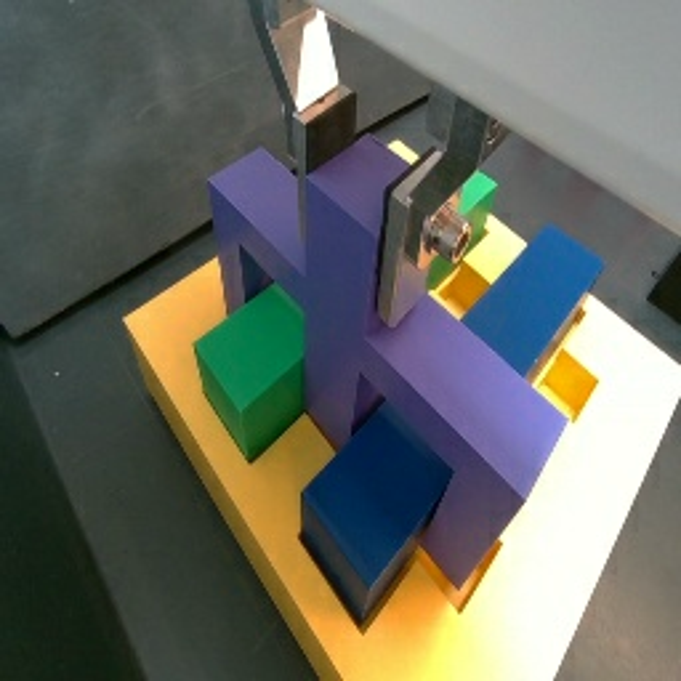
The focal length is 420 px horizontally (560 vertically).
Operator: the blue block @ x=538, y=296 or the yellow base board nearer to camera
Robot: The yellow base board
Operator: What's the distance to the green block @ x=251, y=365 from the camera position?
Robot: Approximately 17.9 centimeters
